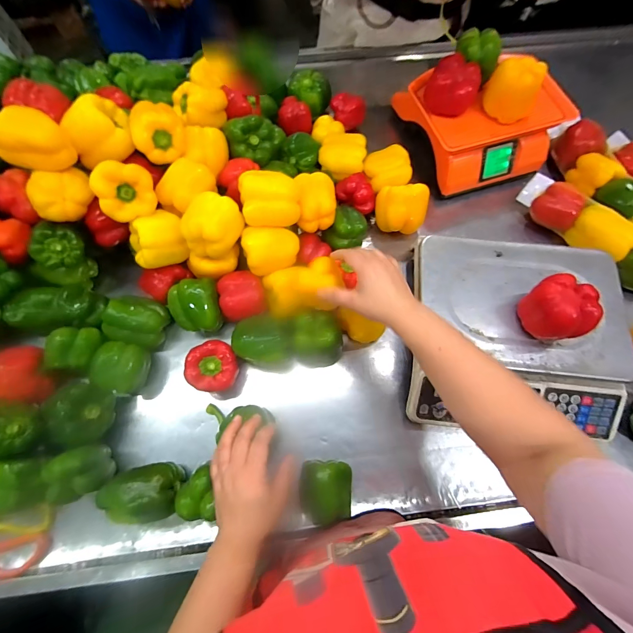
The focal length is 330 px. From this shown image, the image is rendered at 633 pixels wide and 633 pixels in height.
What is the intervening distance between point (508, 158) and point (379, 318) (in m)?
0.50

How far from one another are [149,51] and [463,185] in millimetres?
1259

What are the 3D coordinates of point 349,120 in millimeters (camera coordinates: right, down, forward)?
(71, -421, 699)

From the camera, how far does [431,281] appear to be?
53.5 centimetres

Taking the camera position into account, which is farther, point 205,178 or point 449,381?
point 205,178

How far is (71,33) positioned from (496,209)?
2.52m

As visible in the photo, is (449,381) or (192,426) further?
(192,426)

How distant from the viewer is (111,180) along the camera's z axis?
472 millimetres

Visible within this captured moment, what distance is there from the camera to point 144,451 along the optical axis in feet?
1.76

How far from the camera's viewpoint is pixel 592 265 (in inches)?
21.26

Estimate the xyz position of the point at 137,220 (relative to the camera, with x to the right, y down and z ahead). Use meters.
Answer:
(-0.279, -0.149, 0.506)

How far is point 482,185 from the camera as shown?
68.0cm

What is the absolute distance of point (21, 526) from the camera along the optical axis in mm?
484

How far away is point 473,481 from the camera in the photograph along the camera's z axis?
52.3cm

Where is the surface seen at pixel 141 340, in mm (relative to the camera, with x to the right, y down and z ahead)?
(-297, 40, 554)

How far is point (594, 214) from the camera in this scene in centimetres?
59.5

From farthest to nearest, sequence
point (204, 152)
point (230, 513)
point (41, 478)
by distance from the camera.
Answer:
1. point (204, 152)
2. point (41, 478)
3. point (230, 513)

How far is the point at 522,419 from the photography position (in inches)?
13.21

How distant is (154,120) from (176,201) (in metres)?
0.12

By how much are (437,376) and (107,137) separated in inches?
23.49

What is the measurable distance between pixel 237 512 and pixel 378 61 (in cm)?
100.4

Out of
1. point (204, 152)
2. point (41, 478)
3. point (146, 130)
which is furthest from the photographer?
point (204, 152)

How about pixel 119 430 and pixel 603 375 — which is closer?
pixel 603 375
